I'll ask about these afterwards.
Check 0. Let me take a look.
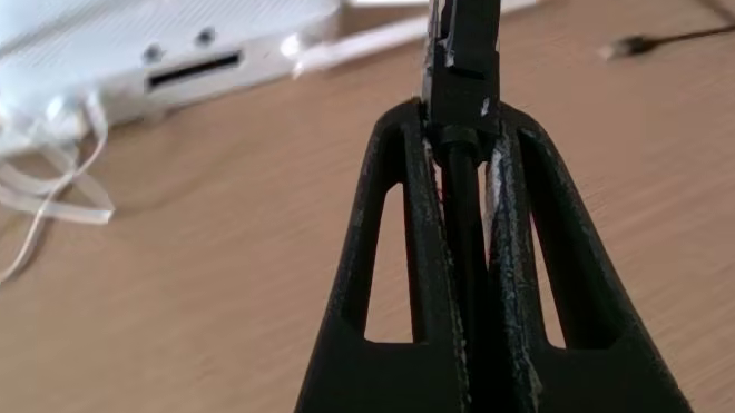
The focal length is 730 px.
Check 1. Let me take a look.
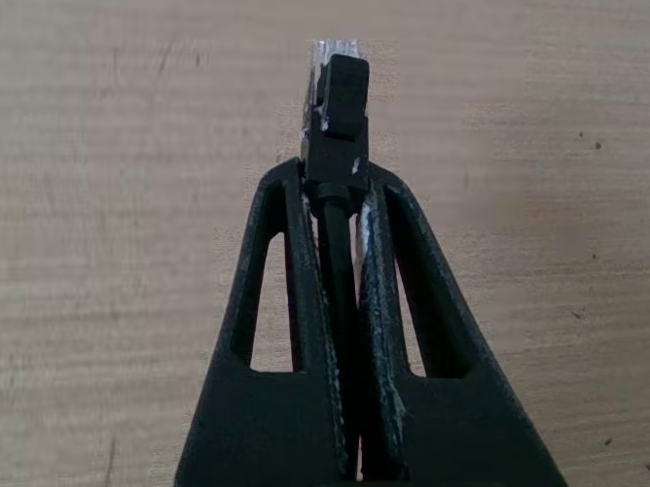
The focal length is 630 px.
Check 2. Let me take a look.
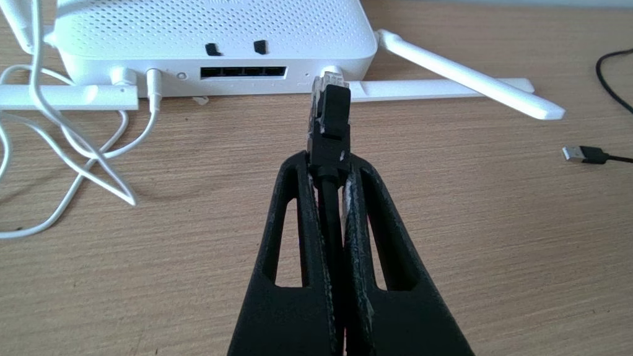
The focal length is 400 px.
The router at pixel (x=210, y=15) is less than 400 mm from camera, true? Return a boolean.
true
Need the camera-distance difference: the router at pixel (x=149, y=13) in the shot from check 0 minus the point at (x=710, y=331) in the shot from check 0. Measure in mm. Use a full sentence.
Seen from the camera, the router at pixel (x=149, y=13) in the shot from check 0 lies further off than the point at (x=710, y=331) in the shot from check 0 by about 110 mm.
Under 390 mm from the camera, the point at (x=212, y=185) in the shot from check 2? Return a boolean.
true
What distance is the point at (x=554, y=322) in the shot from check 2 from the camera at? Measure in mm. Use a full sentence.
By my estimate, the point at (x=554, y=322) in the shot from check 2 is 226 mm from the camera.
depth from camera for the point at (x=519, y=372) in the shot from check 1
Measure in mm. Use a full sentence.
The camera sees the point at (x=519, y=372) in the shot from check 1 at a depth of 161 mm.
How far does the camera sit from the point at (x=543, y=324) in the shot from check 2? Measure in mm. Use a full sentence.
The distance between the lens and the point at (x=543, y=324) in the shot from check 2 is 224 mm.
